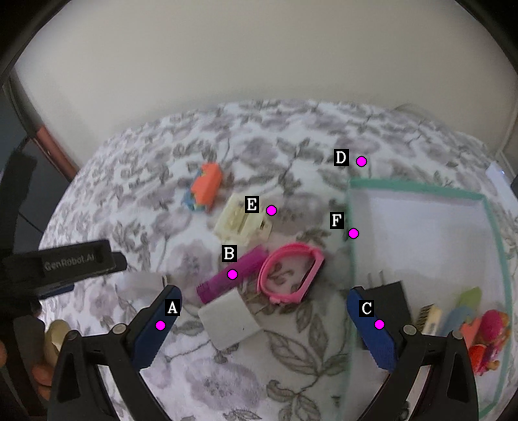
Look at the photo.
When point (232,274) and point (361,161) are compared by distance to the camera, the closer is point (232,274).
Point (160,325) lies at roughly 3.2 in from the camera.
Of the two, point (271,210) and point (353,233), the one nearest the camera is point (353,233).
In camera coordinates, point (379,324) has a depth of 2.7 in.
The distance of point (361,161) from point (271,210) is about 5.6 in.
